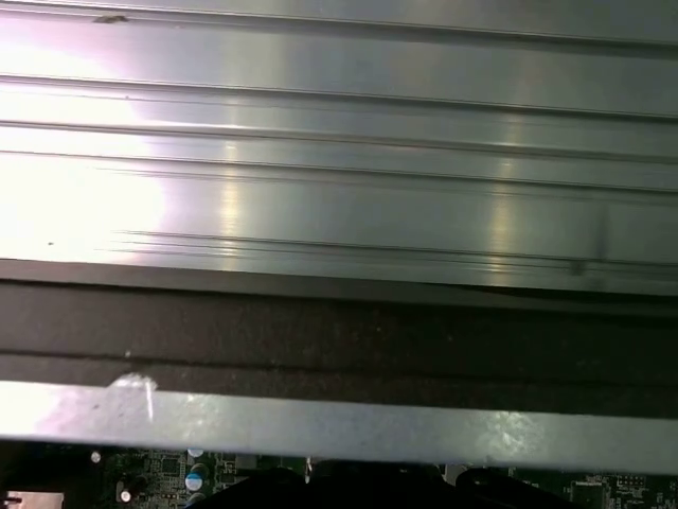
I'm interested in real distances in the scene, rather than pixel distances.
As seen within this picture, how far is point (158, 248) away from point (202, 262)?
0.026m

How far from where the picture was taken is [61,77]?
0.222 metres

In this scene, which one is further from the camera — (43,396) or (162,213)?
(162,213)

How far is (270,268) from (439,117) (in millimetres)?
124

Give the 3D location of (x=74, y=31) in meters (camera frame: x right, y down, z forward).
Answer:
(-0.140, -0.122, 0.221)

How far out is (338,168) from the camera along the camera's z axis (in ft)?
0.756

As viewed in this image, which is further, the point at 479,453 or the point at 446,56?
the point at 446,56

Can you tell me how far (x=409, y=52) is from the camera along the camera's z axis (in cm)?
22.3

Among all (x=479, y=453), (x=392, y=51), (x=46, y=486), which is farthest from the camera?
(x=392, y=51)

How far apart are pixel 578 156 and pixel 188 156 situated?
0.216m

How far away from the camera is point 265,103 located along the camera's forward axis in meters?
0.226

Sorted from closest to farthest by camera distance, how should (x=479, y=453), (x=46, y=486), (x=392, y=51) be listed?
1. (x=479, y=453)
2. (x=46, y=486)
3. (x=392, y=51)

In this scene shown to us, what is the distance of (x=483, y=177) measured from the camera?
23.2 cm

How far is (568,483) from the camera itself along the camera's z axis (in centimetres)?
19.7

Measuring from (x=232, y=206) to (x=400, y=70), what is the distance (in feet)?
0.386

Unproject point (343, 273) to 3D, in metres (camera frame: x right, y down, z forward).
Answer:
(0.004, 0.007, 0.236)

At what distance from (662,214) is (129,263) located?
0.301 meters

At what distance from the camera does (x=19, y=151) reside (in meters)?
0.224

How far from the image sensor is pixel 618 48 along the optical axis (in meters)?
0.223

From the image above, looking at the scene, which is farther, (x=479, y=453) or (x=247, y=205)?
(x=247, y=205)

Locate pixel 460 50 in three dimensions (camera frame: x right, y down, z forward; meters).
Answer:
(0.066, -0.112, 0.223)

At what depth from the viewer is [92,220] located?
0.231 m

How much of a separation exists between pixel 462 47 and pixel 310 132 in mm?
93
